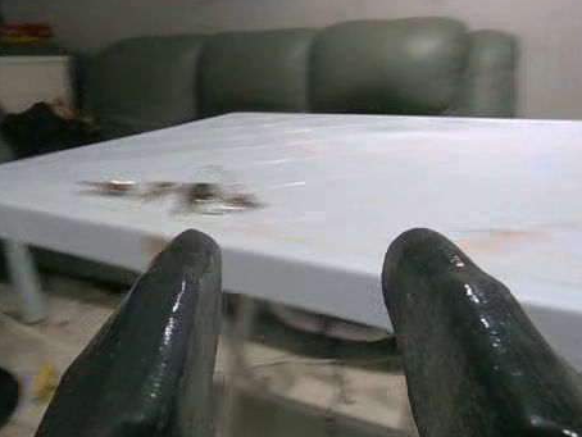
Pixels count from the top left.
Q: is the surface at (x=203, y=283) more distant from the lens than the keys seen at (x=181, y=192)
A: No
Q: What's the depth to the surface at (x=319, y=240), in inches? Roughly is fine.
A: 16 inches
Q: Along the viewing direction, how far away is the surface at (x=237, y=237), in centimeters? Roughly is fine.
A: 43 centimeters
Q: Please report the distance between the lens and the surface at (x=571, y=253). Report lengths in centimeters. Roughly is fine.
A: 39 centimeters
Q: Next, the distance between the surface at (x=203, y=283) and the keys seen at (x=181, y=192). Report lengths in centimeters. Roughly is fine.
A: 48 centimeters
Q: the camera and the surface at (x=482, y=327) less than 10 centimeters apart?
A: Yes
